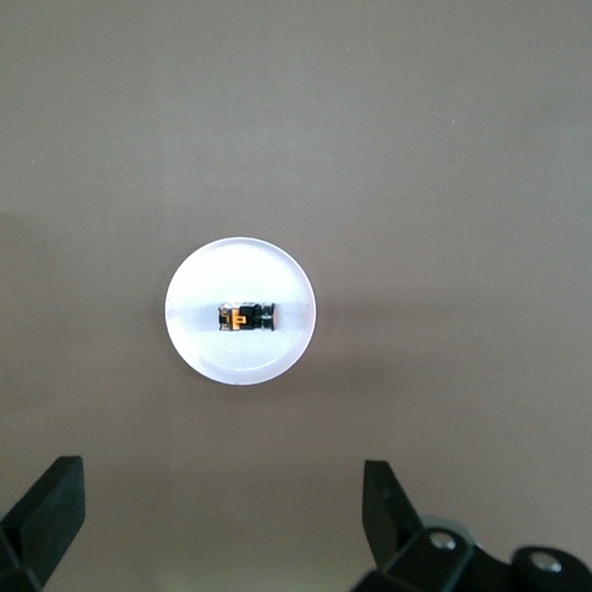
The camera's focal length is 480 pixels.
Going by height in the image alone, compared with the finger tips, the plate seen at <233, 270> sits higher.
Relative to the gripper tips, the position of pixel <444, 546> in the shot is lower.
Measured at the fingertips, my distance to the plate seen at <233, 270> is 440 millimeters.
